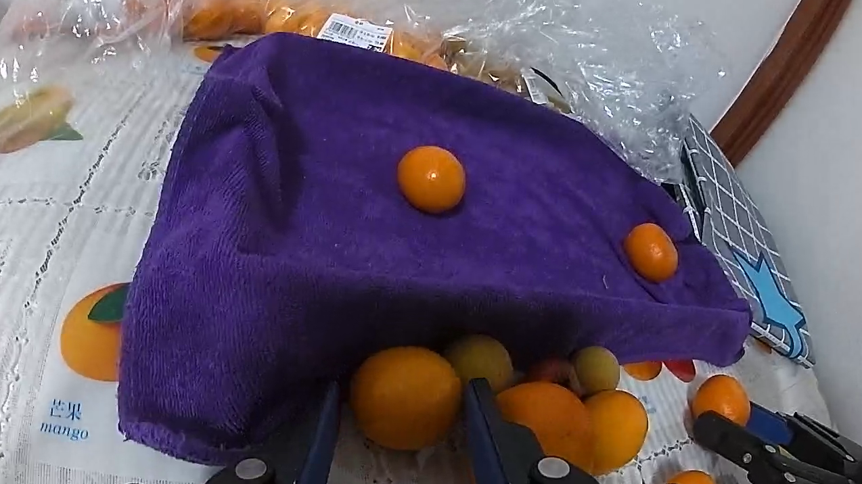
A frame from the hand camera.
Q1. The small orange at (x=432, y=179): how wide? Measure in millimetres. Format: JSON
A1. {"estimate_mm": 32}

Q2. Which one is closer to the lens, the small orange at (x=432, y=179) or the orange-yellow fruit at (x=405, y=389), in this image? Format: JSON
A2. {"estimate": "orange-yellow fruit"}

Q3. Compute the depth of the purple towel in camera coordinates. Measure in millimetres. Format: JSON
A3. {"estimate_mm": 113}

